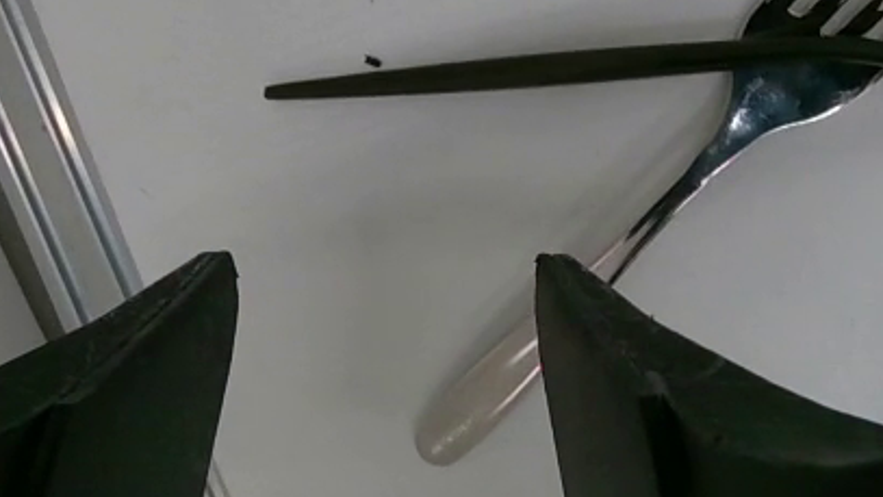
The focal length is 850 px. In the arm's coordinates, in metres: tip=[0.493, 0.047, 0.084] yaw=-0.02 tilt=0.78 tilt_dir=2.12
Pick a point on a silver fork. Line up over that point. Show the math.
Silver fork: pixel (775, 100)
Going straight down, the gripper lands at: (511, 187)
Offset right in the picture: about 0.057 m
Offset up in the picture: about 0.025 m
Picture right, in the arm's axes = (cos(yaw), sin(yaw)) = (cos(-0.02), sin(-0.02)) = (1.000, -0.020)
Picture up, in the arm's axes = (-sin(yaw), cos(yaw)) = (0.020, 1.000)
Move = offset right * picture right + offset up * picture up = 0.057 * (1.000, -0.020) + 0.025 * (0.020, 1.000) = (0.058, 0.024) m
New position = tip + move = (0.493, 0.047) + (0.058, 0.024) = (0.551, 0.071) m
Distance to move = sqrt(0.058^2 + 0.024^2) = 0.063 m
Lined up already (within 0.02 m)? 0.063 >= 0.02, so no
